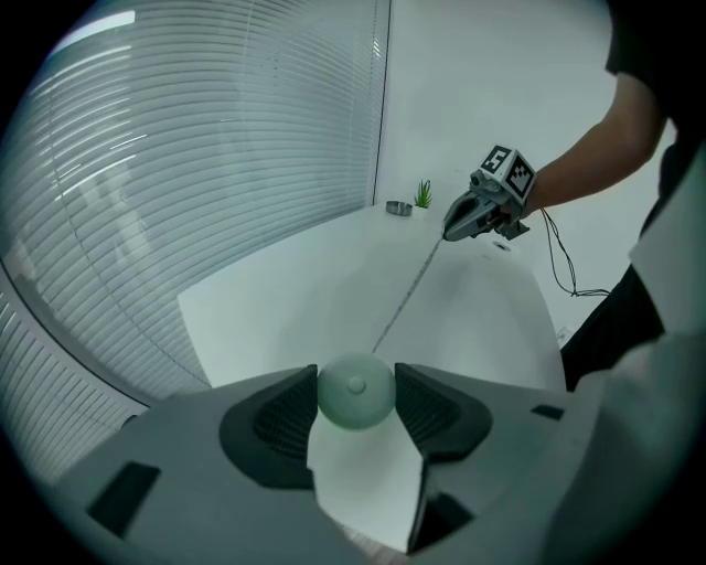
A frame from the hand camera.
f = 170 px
Query: I want to know how far the tape measure at (356,390) is from point (382,289). Roughly is fine. Reply in plain English.
Result: distance from the tape measure at (356,390) to point (382,289) is roughly 187mm
Query: When you look at this photo, can you tell me which of the two, point (286,363) or the tape measure at (356,390), is positioned farther away from the camera that took it? Reply in plain English.
Result: From the camera's viewpoint, the farther of point (286,363) and the tape measure at (356,390) is point (286,363).
Query: Can you tell me which is farther away, point (382,289) or point (410,135)? Reply in plain English.
Result: In terms of distance to the camera, between point (382,289) and point (410,135) the larger belongs to point (410,135).
